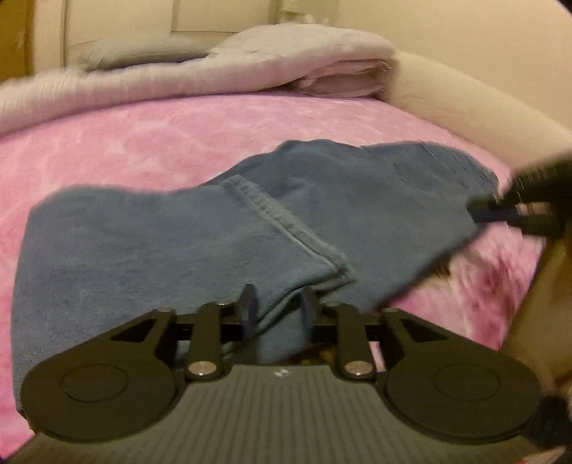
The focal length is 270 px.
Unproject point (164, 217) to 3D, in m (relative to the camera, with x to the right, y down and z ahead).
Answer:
(-0.099, -0.009, 0.206)

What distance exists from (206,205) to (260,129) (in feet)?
1.015

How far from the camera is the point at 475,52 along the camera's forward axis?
2.308 ft

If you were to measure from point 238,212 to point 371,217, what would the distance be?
12.3cm

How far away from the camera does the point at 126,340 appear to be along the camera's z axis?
0.070 metres

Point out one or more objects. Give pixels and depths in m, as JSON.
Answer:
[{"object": "leg hem", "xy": [286, 228], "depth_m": 0.204}]

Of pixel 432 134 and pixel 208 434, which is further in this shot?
pixel 432 134

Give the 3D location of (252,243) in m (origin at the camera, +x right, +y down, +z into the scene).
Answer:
(-0.022, 0.011, 0.190)

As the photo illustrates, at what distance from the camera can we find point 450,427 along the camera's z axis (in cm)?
3.4

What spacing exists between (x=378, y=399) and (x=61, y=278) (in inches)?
7.51

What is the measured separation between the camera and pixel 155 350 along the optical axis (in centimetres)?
6.3

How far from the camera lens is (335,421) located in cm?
4.2

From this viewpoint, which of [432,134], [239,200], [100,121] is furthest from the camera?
[432,134]

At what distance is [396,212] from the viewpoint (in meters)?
0.258

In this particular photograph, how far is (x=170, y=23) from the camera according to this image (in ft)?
4.483

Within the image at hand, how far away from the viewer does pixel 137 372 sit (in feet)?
0.170

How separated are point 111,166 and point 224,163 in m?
0.170

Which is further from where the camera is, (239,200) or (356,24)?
(356,24)
